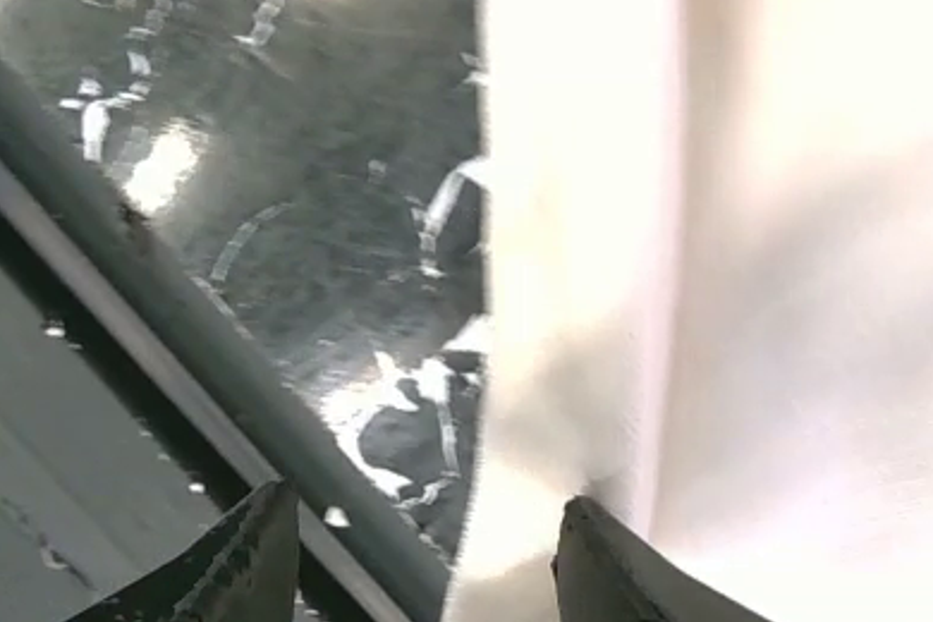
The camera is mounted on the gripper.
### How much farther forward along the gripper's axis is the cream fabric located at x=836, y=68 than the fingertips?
2.8 centimeters.

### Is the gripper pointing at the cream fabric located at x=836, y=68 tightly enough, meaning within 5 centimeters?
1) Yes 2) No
2

